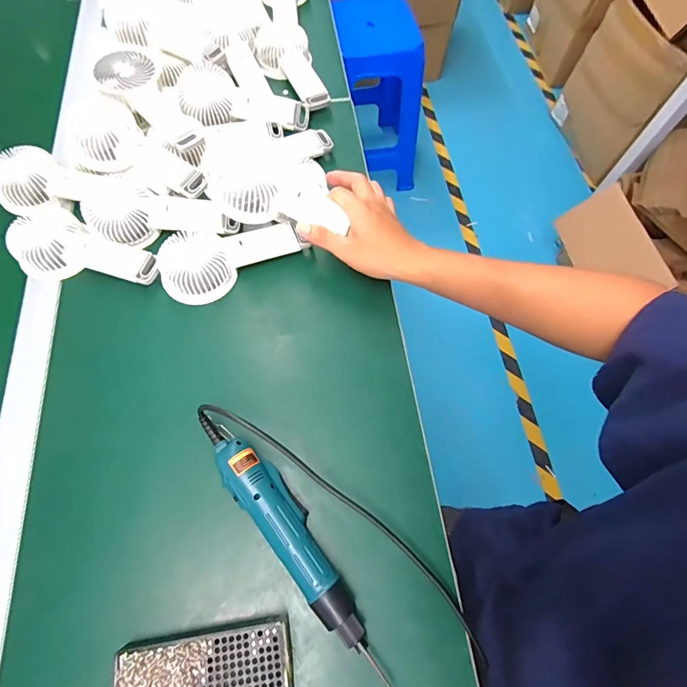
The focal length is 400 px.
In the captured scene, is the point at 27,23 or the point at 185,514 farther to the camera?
the point at 27,23

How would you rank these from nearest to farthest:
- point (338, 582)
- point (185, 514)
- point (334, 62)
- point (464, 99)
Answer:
1. point (338, 582)
2. point (185, 514)
3. point (334, 62)
4. point (464, 99)

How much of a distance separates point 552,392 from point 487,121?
3.907 ft

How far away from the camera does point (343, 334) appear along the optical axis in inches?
18.51

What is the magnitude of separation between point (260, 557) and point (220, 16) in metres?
0.813

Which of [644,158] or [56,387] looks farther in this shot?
[644,158]

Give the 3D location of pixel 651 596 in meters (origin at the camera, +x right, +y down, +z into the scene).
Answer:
(0.174, 0.143, 0.229)

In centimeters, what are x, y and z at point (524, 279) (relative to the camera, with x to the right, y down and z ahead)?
(16.9, -6.0, 38.4)

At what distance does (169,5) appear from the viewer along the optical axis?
669 mm

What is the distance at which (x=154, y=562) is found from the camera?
1.227ft

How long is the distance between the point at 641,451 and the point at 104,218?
1.891 feet

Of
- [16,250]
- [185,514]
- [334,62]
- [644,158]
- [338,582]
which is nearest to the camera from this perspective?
[338,582]

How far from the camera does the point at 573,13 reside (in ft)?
4.935

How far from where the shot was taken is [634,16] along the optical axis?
1.235 metres

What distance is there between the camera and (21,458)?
40.5 cm

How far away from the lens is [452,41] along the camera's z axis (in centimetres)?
159.7

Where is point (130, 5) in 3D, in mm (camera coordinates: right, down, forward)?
(-352, -557, 668)

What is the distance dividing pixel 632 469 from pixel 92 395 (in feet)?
1.596

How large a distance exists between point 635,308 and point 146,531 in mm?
488

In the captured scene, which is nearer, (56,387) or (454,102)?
(56,387)

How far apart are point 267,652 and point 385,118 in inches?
65.04

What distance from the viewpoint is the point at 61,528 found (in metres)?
0.368

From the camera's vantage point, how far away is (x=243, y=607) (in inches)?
13.68
